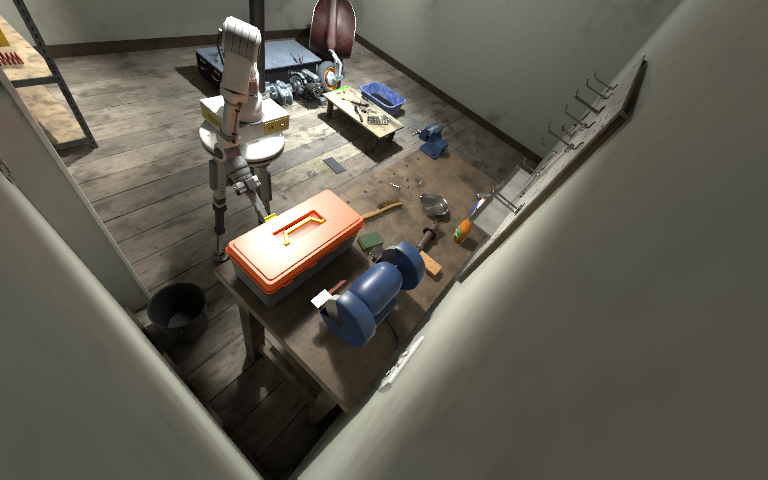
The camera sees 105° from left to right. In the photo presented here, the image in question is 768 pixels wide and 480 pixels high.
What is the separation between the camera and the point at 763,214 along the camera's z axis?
0.372 ft

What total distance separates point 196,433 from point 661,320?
13.82 inches

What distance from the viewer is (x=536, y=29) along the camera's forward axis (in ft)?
11.143

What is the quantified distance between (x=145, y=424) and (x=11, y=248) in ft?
0.376

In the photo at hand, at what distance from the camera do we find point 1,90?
737 millimetres

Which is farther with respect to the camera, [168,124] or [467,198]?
[168,124]

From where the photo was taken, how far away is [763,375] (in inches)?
2.98

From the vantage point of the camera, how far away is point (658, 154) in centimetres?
26.2

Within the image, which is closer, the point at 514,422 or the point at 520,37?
the point at 514,422

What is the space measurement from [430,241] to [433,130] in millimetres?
742

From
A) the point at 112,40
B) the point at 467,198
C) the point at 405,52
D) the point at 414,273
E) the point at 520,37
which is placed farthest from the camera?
the point at 405,52

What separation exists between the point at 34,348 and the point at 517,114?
4.626 m

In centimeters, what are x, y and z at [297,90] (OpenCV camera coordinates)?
(-93.7, -161.9, 321.0)

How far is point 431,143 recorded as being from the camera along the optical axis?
5.774 feet

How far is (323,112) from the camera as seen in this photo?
3.299m

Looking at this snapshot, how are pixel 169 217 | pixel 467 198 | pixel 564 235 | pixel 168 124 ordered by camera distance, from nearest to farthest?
1. pixel 564 235
2. pixel 467 198
3. pixel 169 217
4. pixel 168 124

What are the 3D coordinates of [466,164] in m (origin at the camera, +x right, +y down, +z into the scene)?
(0.512, -0.468, 1.838)

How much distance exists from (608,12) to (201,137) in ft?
13.037

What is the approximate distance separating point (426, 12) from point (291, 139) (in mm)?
2801

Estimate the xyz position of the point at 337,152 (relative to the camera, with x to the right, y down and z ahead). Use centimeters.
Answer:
(-46.2, -87.0, 294.8)

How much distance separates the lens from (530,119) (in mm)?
3889

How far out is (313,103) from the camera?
3.348 metres

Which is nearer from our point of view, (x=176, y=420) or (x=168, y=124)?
(x=176, y=420)
